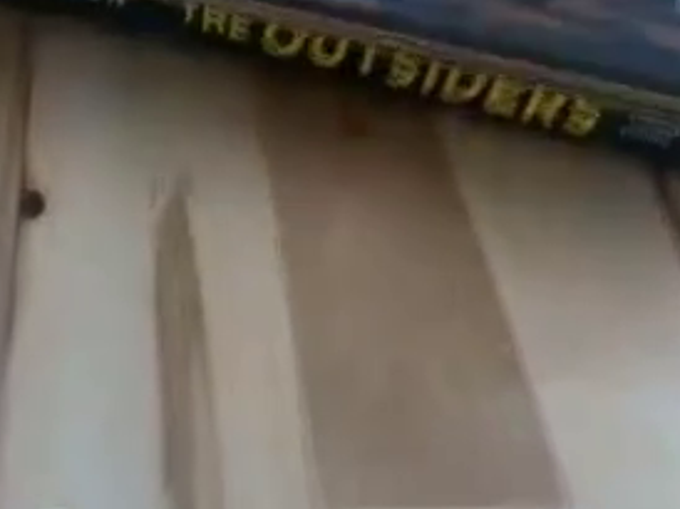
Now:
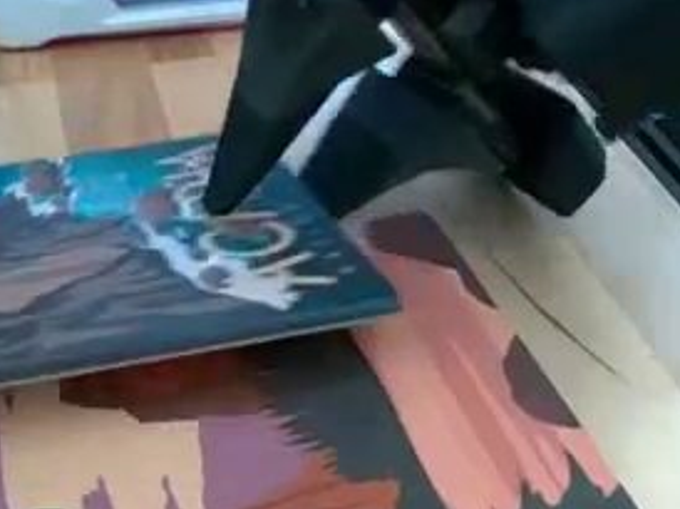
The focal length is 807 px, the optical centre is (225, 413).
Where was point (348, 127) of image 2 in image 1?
out of view
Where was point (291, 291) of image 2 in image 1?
moved
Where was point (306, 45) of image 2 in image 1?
out of view
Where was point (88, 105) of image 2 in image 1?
out of view
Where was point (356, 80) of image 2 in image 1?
out of view
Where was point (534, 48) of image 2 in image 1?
out of view
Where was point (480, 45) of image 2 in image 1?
out of view
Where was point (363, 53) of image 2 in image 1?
out of view
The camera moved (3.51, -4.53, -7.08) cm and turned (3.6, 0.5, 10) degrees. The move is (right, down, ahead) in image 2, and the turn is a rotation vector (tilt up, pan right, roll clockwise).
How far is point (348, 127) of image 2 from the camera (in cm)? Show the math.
Same point in image 1: out of view, so can't triangulate
Depth ≈ 25.4 cm
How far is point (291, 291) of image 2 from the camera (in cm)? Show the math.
Same point in image 1: it moved, so can't triangulate
Depth ≈ 24.0 cm
